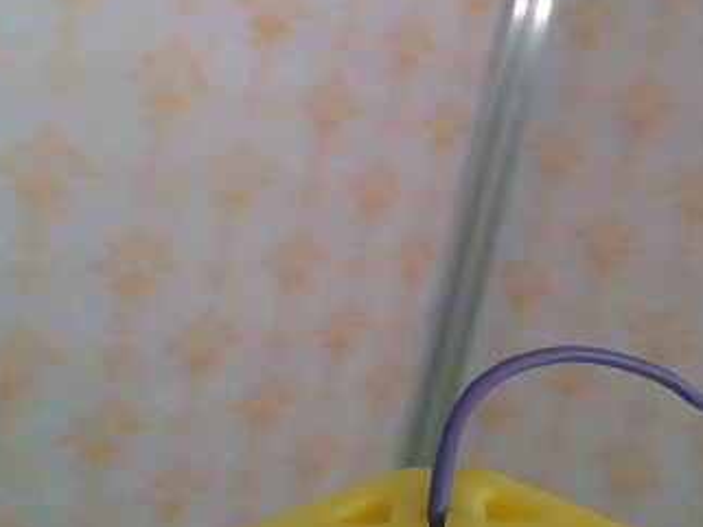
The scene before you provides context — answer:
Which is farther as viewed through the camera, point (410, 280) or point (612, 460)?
point (410, 280)

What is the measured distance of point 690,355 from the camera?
69.0cm

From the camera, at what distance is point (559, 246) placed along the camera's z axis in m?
0.769

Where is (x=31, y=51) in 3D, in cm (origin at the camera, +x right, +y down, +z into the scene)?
(-17.8, -11.9, 48.7)

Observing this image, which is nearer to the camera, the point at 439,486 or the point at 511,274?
the point at 439,486

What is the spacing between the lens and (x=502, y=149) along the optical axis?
786mm

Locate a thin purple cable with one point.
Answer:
(572, 357)

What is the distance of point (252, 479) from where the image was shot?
733mm

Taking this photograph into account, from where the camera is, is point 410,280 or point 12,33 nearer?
point 12,33

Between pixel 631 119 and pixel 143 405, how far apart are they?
455 mm

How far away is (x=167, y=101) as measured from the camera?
0.557 meters

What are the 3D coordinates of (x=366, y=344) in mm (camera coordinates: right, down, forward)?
(15, 71, 781)

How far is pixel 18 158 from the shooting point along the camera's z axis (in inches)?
19.84

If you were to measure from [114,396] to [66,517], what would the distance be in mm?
87

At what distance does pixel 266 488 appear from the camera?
749 millimetres

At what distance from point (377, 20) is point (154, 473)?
0.378 meters

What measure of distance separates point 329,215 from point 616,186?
251 millimetres

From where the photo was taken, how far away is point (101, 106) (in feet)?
1.731
